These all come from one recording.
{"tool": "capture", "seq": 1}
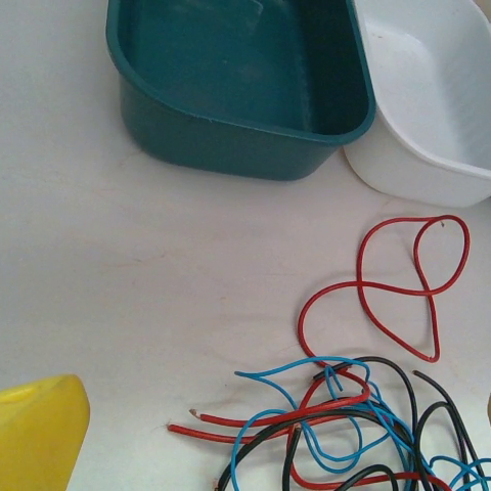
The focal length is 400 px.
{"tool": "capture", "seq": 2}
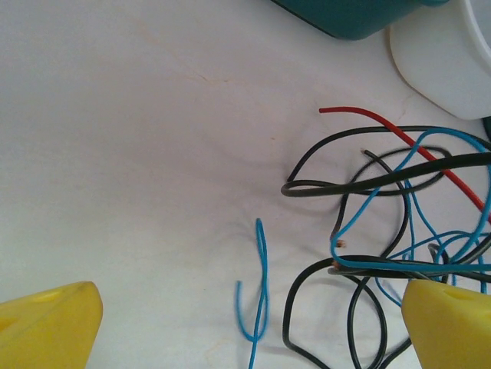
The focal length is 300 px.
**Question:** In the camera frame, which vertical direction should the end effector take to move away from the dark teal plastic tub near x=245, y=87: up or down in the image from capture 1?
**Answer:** Down

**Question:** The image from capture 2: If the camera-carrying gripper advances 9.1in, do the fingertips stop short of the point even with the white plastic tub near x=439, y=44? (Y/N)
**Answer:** N

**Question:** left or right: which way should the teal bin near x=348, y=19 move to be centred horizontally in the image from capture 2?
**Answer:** Left

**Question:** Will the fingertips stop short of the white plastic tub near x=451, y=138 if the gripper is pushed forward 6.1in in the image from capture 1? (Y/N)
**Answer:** Y

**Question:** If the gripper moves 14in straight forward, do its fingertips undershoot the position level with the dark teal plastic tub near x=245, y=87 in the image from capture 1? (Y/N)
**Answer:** N

